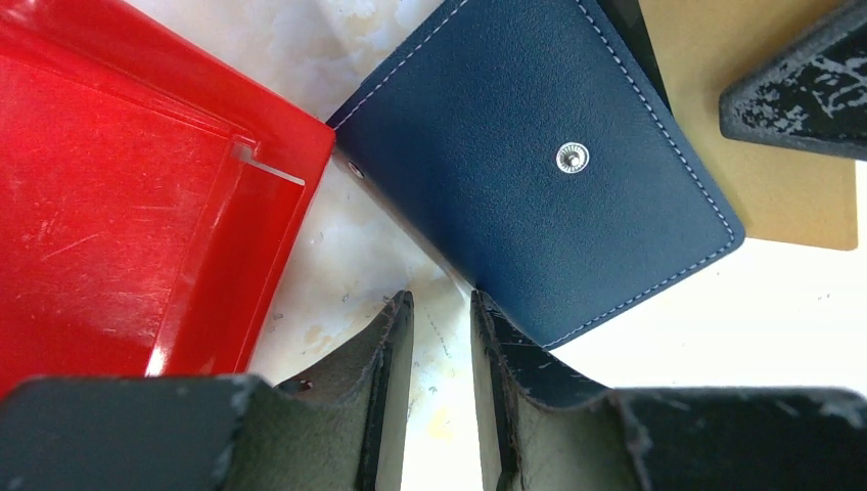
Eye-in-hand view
### What distance separates the tan card @ (x=786, y=186) from the camera?
It's roughly 109mm from the lens.

### How far ahead along the tool axis is the card holder @ (x=510, y=135) from the TCP?
Roughly 24mm.

### How far sideways must you move the gripper to be aligned with the card holder @ (x=510, y=135)?
Just about 20mm to the right.

### Side offset from my fingertips to the tan card @ (x=786, y=186)?
Just about 86mm to the right.

